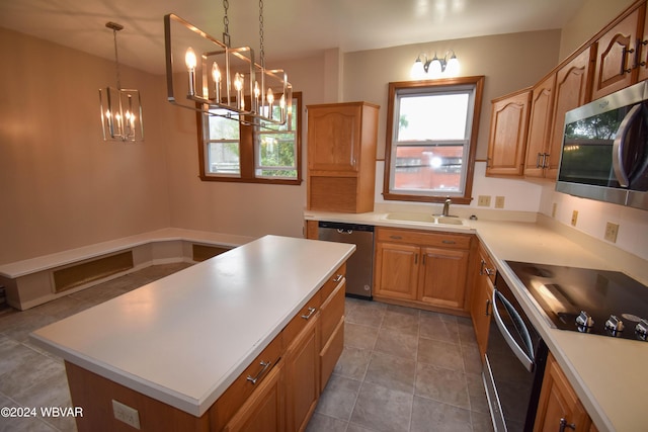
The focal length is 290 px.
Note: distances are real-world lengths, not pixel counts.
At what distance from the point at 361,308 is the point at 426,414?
1329 mm

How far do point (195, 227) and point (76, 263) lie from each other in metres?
1.61

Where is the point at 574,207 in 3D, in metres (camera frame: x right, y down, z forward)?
(1.94, -0.06, 2.24)

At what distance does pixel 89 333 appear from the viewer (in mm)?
972

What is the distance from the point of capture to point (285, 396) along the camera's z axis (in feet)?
3.99

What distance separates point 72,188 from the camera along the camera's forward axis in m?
3.49

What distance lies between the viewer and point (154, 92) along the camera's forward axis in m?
4.37

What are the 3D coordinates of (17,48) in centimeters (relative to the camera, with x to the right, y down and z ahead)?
(-313, -172, 296)

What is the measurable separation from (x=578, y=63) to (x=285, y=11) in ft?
7.17

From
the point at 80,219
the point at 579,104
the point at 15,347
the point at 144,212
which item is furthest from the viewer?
the point at 144,212

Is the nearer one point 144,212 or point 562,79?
point 562,79

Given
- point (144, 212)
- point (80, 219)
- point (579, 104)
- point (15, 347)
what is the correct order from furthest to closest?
point (144, 212), point (80, 219), point (15, 347), point (579, 104)

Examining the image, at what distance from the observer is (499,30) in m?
2.80

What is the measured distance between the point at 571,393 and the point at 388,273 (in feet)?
7.09

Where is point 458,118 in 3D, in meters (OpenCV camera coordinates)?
(1.47, -1.07, 3.18)

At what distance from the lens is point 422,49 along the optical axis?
3111 mm

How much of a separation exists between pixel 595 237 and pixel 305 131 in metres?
3.01

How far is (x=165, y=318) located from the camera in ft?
3.53

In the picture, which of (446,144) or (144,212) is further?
(144,212)

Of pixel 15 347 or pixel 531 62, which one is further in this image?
pixel 531 62

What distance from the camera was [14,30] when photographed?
2922mm

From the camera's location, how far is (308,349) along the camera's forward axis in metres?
1.43

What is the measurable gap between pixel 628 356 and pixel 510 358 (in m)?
0.50
